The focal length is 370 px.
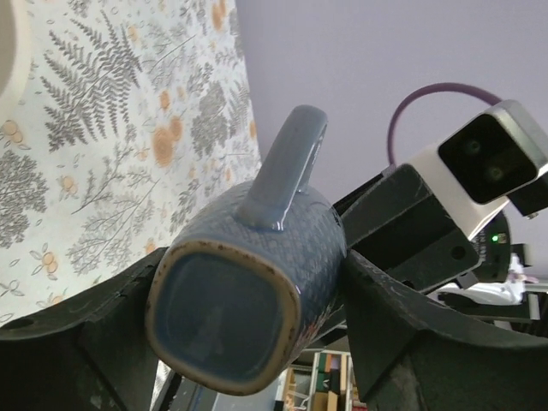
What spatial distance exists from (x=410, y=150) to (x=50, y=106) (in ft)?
2.375

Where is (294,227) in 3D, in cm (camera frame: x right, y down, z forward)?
(0.6, 0.7, 11.4)

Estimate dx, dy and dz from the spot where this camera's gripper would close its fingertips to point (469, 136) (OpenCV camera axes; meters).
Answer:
(0.113, -0.057, 0.052)

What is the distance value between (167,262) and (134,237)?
297 mm

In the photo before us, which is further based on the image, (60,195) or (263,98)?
(263,98)

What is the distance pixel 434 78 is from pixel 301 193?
717 mm

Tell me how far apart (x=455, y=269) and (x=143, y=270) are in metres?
0.155

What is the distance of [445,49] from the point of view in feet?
2.300

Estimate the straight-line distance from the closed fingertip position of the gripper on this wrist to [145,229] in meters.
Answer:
0.274

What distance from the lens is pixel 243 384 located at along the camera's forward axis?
10.0cm

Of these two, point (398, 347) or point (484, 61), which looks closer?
point (398, 347)

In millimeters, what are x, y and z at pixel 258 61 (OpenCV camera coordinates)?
(-34, -306, 782)

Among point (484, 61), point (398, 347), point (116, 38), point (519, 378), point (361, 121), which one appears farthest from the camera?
point (361, 121)

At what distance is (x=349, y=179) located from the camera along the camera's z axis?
89.0cm

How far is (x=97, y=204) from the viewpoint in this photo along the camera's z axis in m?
0.317

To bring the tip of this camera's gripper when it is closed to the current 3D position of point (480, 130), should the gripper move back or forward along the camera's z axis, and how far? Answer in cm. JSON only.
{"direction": "forward", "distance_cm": 4.6}

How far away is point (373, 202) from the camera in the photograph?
0.646ft

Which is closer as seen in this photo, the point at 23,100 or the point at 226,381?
the point at 226,381

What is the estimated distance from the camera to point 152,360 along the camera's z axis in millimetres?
114

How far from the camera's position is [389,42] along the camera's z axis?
28.10 inches

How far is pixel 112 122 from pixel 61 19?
9.0cm

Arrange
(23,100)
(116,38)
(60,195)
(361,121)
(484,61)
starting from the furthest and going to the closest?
(361,121)
(484,61)
(116,38)
(60,195)
(23,100)

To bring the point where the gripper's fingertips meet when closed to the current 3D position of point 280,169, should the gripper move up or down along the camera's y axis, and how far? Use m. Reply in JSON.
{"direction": "up", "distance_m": 0.032}

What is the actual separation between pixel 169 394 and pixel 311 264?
416 mm

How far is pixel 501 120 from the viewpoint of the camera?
0.187 meters

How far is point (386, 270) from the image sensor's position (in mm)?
193

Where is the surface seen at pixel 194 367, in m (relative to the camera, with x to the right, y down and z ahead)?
(-0.022, 0.045, 0.100)
